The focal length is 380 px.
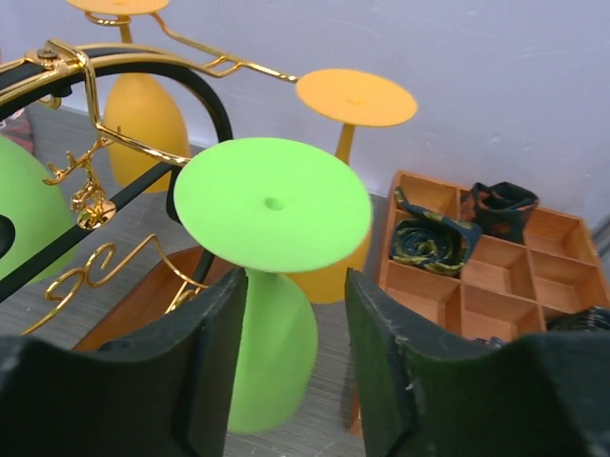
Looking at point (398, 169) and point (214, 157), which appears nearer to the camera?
point (214, 157)

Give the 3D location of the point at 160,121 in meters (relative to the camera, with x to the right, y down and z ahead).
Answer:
(-0.129, -0.103, 0.344)

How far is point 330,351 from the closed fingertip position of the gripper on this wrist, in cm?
26.2

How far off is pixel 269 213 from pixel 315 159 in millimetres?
44

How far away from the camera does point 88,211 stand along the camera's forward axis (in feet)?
0.689

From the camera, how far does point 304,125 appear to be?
54.7 centimetres

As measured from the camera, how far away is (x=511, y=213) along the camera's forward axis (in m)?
0.438

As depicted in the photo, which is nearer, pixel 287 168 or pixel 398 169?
pixel 287 168

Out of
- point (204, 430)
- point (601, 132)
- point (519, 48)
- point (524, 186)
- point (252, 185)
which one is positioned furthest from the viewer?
point (524, 186)

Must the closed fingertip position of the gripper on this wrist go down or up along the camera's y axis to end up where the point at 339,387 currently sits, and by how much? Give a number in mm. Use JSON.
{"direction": "down", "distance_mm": 133}

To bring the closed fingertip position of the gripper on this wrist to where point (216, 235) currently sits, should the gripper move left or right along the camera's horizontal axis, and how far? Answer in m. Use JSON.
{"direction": "left", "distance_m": 0.026}

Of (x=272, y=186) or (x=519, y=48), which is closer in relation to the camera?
(x=272, y=186)

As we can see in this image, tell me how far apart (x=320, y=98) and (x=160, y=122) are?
18.8cm

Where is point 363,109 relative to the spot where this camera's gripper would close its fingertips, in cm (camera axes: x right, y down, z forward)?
(4.0, -9.1, 7.0)

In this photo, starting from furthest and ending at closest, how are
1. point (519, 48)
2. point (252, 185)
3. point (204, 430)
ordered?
point (519, 48) → point (252, 185) → point (204, 430)

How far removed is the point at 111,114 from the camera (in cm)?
33.4

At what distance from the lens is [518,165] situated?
0.495 m

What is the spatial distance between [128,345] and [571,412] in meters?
0.071

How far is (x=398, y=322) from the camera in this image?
9.0 cm

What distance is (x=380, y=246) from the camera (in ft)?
1.493

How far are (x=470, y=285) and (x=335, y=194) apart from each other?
0.314 m

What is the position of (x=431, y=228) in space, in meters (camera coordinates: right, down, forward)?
(0.158, -0.006, 0.449)

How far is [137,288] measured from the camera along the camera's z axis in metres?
0.399

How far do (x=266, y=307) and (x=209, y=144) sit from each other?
494 mm

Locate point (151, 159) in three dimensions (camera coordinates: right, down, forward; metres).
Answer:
(-0.140, -0.069, 0.352)

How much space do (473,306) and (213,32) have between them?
1.547 feet

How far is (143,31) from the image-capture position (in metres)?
0.519
